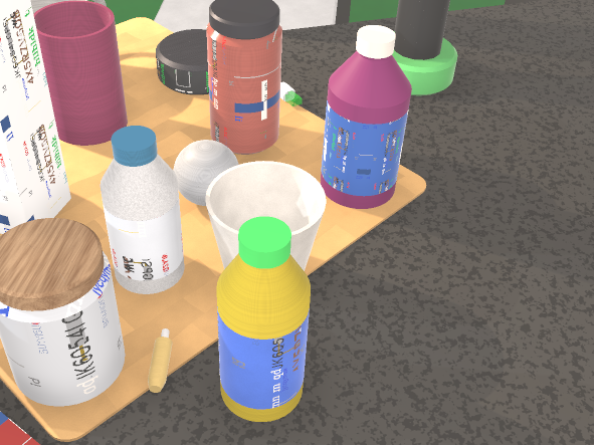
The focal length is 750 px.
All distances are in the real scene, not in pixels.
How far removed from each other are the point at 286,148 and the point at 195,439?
32.2 centimetres

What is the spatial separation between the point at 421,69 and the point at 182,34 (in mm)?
258

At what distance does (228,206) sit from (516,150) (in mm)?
320

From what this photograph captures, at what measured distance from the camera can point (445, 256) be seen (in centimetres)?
62.8

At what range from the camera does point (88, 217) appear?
0.64 metres

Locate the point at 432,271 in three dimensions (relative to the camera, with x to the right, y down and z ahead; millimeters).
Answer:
(111, 40, 615)

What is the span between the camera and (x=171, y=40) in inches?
31.50

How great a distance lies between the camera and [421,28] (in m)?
0.78

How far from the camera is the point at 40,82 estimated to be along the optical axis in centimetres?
57.1

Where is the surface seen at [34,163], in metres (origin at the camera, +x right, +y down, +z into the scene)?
(-0.204, -0.046, 0.590)

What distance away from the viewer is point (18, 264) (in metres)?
0.45

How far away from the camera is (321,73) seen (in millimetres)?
836

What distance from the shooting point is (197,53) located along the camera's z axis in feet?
2.57

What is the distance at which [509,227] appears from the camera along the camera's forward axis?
0.66 metres

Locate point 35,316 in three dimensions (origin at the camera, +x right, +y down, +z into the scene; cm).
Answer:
(-15.2, 5.5, 44.0)
